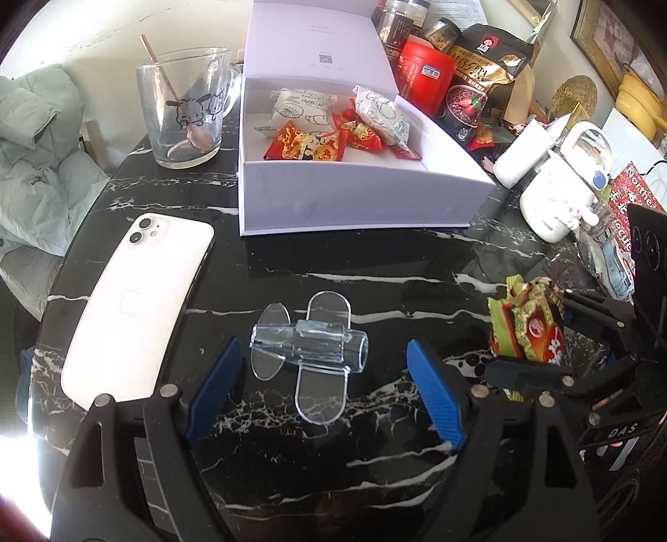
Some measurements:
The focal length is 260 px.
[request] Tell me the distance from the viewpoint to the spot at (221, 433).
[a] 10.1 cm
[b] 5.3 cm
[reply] a
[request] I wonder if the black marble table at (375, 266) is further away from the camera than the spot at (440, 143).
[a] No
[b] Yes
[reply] a
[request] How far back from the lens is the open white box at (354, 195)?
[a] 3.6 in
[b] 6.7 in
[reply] b
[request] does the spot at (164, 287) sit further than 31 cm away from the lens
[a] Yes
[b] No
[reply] b
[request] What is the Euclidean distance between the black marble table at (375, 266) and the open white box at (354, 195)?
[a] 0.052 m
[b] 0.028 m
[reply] a
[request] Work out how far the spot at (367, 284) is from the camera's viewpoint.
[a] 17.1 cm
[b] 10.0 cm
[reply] a
